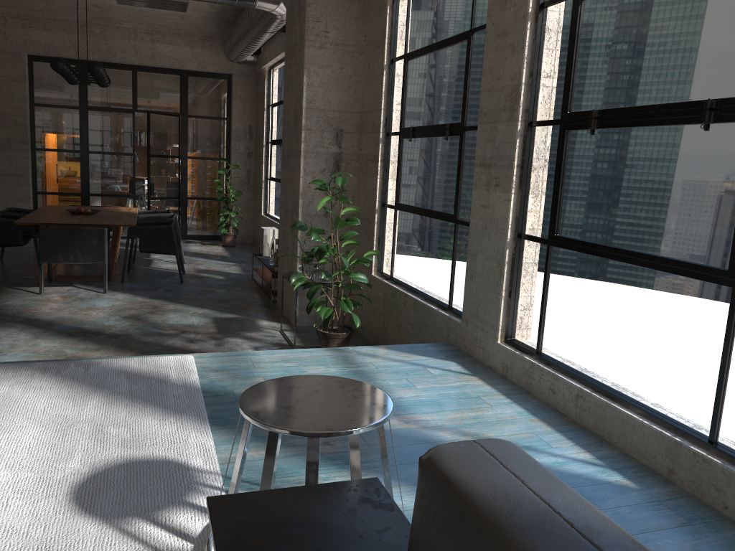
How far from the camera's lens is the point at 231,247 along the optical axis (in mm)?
11442

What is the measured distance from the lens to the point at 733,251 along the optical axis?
232 cm

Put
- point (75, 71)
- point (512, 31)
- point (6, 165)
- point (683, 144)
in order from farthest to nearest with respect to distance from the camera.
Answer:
point (6, 165) → point (75, 71) → point (512, 31) → point (683, 144)

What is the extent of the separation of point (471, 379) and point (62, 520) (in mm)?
2235

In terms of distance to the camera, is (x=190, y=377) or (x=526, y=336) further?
(x=526, y=336)

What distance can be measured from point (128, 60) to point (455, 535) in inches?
463

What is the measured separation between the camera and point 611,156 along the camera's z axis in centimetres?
293

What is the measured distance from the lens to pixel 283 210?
6.76 m

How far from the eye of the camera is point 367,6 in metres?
5.92

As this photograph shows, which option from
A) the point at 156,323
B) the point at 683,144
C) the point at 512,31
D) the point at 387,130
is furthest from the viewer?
the point at 156,323

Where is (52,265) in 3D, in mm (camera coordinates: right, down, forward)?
(-3861, -127, 7790)

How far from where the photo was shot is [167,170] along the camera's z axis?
11.6 meters

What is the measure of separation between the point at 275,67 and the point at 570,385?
870 cm

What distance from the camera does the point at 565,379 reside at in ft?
10.4

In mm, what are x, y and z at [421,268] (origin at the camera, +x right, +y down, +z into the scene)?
(422, -53, 4962)

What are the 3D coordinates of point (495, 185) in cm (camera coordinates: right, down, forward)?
(76, -53, 377)

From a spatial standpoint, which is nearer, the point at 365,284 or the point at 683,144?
the point at 683,144

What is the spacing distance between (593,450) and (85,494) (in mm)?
2025

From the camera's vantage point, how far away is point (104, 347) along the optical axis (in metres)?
5.27

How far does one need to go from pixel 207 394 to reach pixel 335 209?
334cm

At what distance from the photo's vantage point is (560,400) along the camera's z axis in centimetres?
318

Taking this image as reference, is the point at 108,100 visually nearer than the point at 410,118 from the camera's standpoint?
No

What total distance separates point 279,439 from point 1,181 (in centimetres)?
1072
